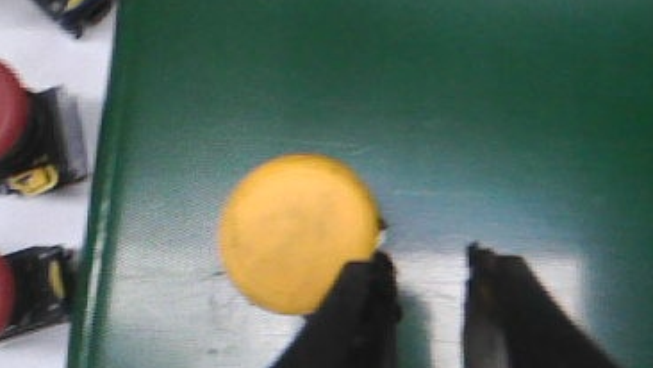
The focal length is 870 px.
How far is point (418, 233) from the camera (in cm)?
28.3
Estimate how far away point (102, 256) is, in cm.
27.5
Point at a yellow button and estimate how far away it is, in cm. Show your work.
Pixel: (302, 217)
Edges: (237, 284), (354, 172)
Size in pixels = sqrt((354 - 237)^2 + (284 - 172)^2) = 162 px
Real size: about 4.4 cm
Distance from the camera = focal length * real size / size in pixels = 870 * 4.4 / 162 = 23.6 cm
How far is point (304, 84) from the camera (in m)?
0.29
